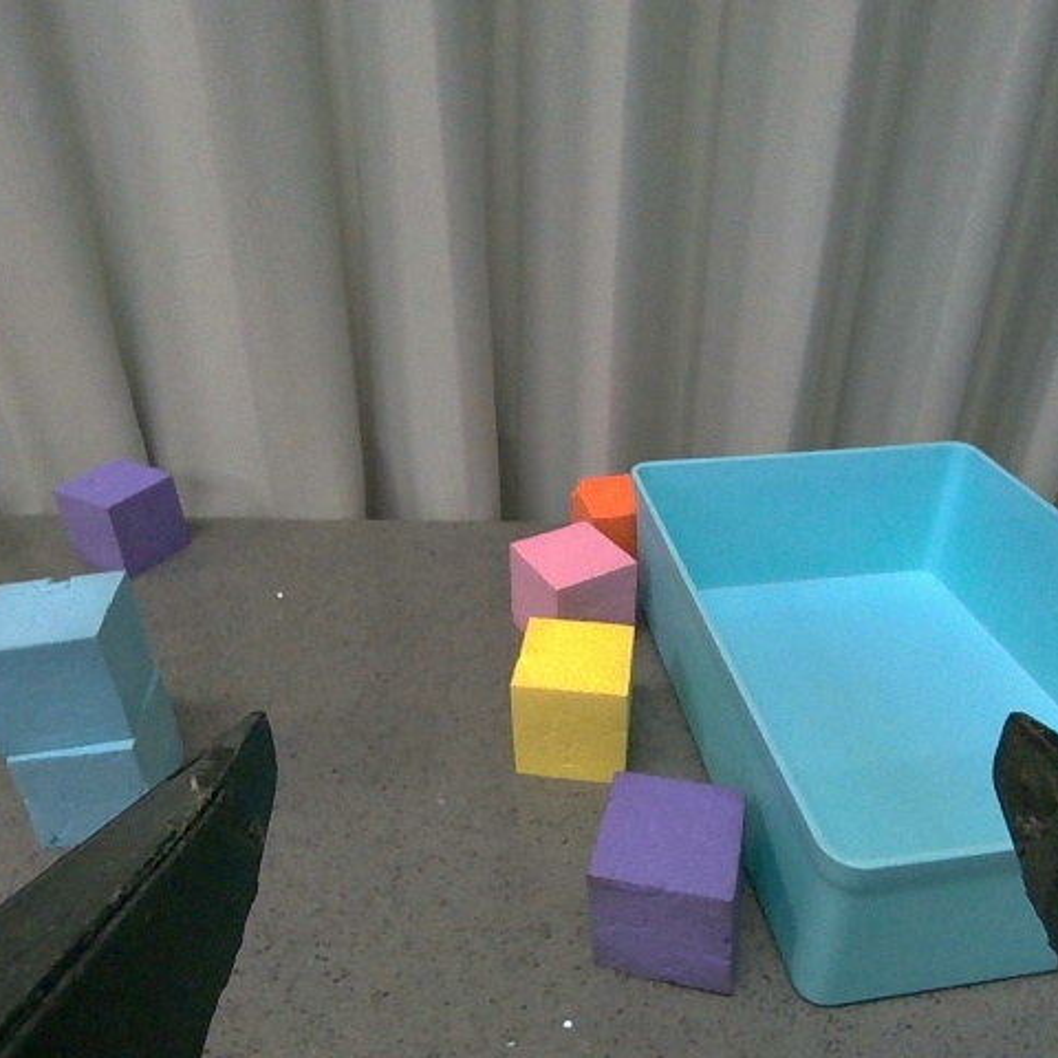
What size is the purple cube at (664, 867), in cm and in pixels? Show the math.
True size ≈ 8.1 cm
Edges: (657, 979), (671, 779)
Size in the image = √((671 - 657)² + (979 - 779)²) = 200 px
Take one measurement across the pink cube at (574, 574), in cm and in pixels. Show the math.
True size ≈ 7.7 cm
Edges: (512, 578), (635, 571)
Size in the image = √((635 - 512)² + (578 - 571)²) = 123 px
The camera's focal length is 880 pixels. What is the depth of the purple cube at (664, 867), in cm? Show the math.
Depth = focal length × true size / size in the image = 880 × 8.1 / 200 = 35.6 cm
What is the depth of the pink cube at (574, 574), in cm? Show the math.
Depth = focal length × true size / size in the image = 880 × 7.7 / 123 = 55.1 cm
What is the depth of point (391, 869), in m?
0.415
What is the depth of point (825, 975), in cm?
34.0
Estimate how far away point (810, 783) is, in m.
0.460
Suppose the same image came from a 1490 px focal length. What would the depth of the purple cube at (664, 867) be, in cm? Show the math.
Depth = focal length × true size / size in the image = 1490 × 8.1 / 200 = 60.3 cm
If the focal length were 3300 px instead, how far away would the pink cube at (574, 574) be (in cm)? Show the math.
Depth = focal length × true size / size in the image = 3300 × 7.7 / 123 = 206.6 cm
